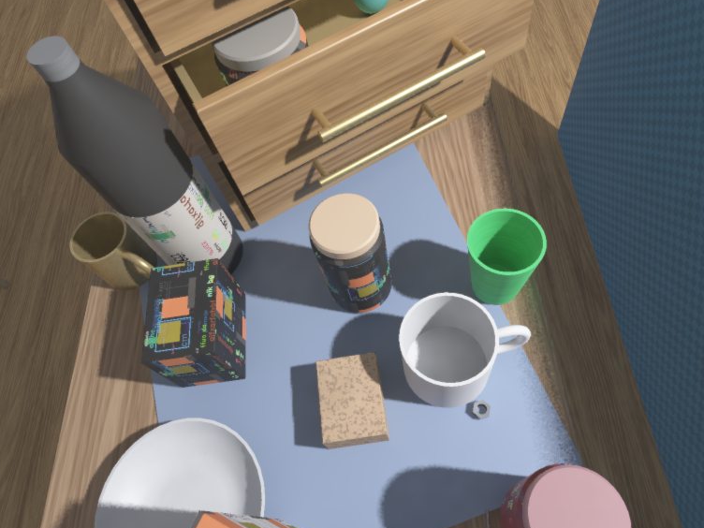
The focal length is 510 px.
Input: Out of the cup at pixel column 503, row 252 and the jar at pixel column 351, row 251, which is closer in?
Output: The jar
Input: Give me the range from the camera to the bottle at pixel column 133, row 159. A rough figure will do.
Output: 432 mm
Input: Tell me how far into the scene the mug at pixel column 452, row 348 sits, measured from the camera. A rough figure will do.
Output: 546 mm
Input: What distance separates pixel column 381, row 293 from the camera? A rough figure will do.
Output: 557 mm
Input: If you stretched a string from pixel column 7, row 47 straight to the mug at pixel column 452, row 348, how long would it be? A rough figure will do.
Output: 2364 mm
